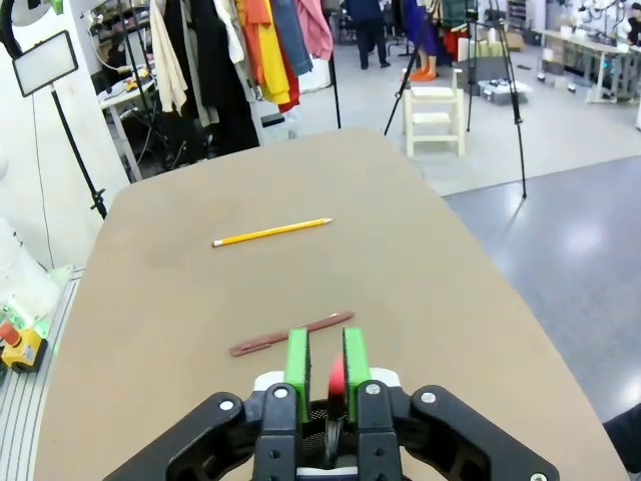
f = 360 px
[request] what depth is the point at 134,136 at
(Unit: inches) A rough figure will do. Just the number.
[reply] 114
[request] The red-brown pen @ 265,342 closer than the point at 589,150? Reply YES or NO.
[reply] YES
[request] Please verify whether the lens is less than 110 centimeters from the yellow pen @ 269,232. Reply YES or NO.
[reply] YES
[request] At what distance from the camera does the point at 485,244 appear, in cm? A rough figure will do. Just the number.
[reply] 179
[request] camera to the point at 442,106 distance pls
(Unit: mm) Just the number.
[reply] 2932
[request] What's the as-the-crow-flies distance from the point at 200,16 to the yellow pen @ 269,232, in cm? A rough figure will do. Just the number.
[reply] 129
